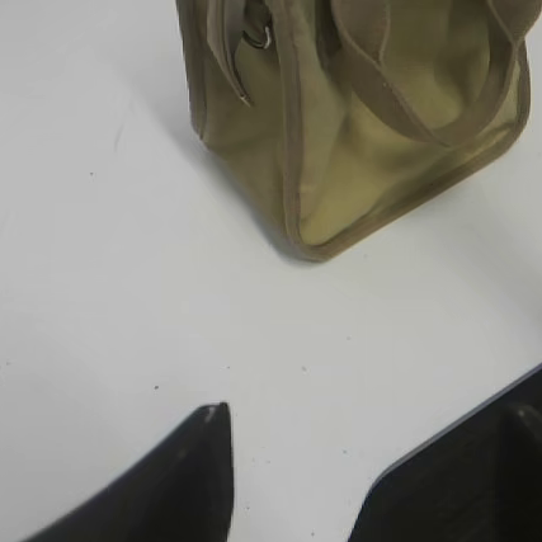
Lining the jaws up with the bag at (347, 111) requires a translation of 7 mm left and 40 mm up.
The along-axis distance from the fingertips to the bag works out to 273 mm.
